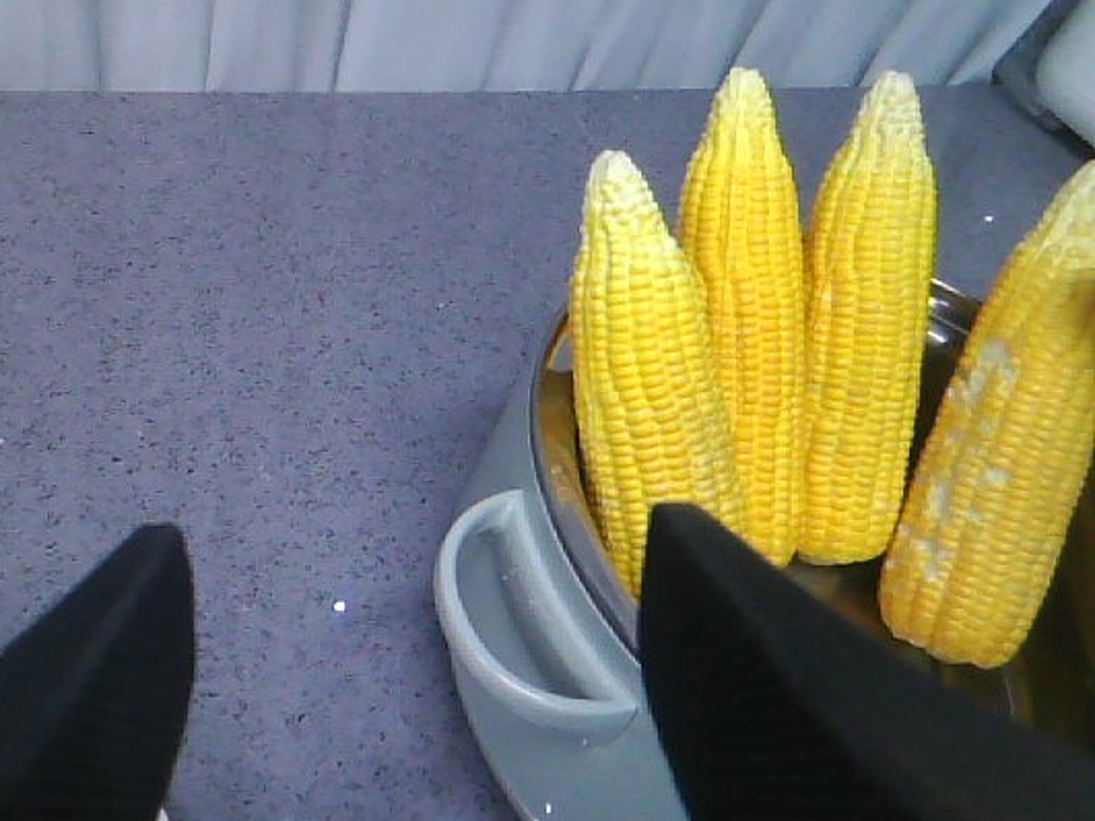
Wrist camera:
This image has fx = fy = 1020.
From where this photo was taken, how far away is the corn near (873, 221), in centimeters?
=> About 36.2 cm.
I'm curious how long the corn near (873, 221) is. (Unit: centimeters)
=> About 17.1 cm.
